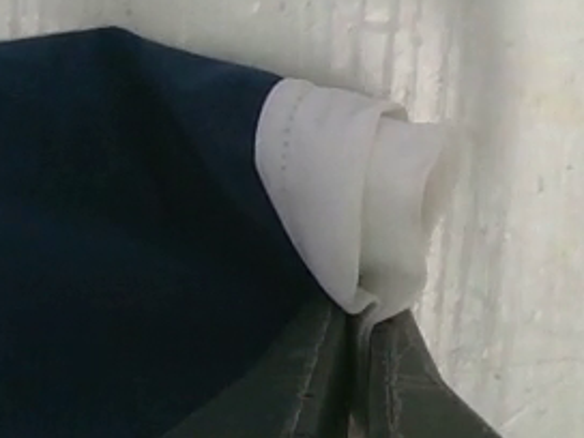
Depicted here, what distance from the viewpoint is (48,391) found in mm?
146

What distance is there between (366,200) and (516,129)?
0.119 ft

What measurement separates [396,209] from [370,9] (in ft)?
0.11

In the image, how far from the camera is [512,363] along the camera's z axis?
165 millimetres

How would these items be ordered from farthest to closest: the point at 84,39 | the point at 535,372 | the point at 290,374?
the point at 535,372, the point at 84,39, the point at 290,374

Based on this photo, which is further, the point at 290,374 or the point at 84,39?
the point at 84,39

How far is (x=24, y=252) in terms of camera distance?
0.14m

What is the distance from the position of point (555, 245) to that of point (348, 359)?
0.05 m

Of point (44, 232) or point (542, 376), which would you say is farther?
point (542, 376)

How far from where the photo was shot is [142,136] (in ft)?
0.46

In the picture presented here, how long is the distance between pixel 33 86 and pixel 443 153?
60 mm

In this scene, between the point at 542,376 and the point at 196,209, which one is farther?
the point at 542,376

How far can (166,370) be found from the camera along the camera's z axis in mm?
148

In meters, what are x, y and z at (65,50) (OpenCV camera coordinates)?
(-0.032, -0.024, 0.139)

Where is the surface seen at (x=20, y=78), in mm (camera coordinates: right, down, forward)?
(-38, -20, 138)

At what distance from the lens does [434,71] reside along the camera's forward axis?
15.0 centimetres

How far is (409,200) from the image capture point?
13.6 cm

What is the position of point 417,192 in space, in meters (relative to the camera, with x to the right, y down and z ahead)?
(0.019, -0.004, 0.136)

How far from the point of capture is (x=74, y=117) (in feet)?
0.46

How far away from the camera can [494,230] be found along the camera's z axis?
0.520 ft

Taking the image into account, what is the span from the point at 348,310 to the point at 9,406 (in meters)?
0.05

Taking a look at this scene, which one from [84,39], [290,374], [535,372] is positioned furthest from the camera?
[535,372]

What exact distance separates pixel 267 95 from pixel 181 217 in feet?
0.08
